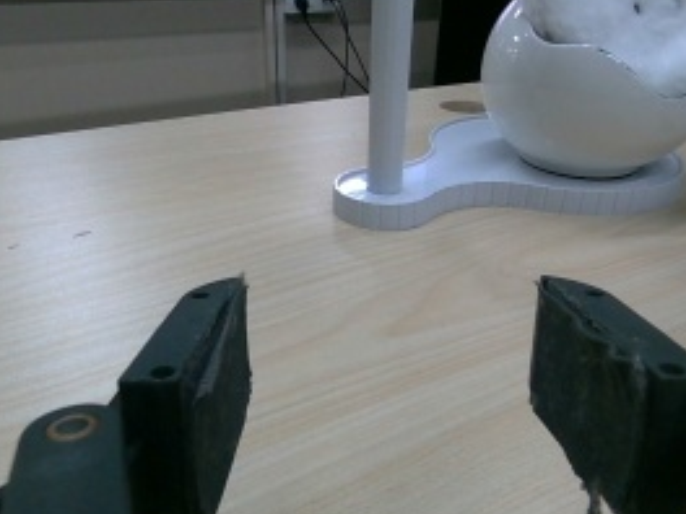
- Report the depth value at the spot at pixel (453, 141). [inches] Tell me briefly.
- The distance from the camera to the spot at pixel (453, 141) is 15.7 in.
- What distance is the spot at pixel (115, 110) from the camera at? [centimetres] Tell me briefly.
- The spot at pixel (115, 110) appears at a camera distance of 144.8 cm.
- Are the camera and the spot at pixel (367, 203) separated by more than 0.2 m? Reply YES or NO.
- YES.
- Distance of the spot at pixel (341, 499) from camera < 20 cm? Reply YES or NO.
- YES.
